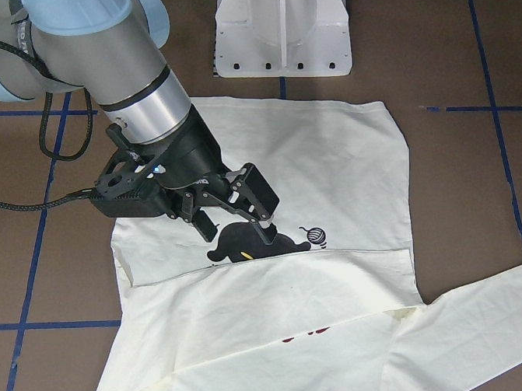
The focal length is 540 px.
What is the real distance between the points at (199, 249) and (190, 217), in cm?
24.6
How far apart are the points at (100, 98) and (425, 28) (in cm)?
82.0
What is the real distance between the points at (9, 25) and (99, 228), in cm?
45.1
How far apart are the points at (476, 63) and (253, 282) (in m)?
0.632
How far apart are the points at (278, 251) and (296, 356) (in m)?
0.174
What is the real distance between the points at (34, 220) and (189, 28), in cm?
48.4
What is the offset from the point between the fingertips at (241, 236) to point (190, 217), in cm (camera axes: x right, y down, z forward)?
-5.8, -2.3, -1.7
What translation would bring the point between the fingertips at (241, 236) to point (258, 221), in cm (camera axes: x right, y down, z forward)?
2.8, -1.6, -6.1
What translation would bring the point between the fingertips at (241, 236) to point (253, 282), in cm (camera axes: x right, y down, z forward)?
-1.1, 6.9, 20.2
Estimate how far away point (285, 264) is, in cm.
86.4
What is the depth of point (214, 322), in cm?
82.1
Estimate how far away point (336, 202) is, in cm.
92.0
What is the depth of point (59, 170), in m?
0.923
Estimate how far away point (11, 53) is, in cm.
47.4
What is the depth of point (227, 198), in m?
0.581
